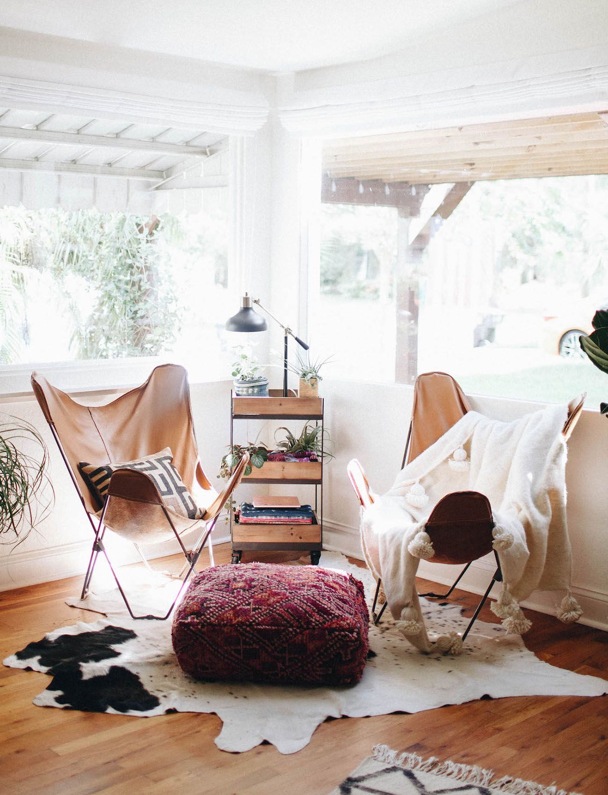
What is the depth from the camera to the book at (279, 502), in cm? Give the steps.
Opposite edges: (252, 501), (299, 501)
Actual span parallel to the image plane ≈ 24.0 cm
Apparent span = 299 - 252 = 47 px
Focal length ≈ 830 px
Distance from the camera = focal length × actual span / apparent span = 830 × 24.0 / 47 = 423.8 cm
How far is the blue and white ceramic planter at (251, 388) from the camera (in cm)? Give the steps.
Opposite edges: (233, 385), (268, 385)
Actual span parallel to the image plane ≈ 17.7 cm
Apparent span = 268 - 233 = 35 px
Distance from the camera = focal length × actual span / apparent span = 830 × 17.7 / 35 = 419.7 cm
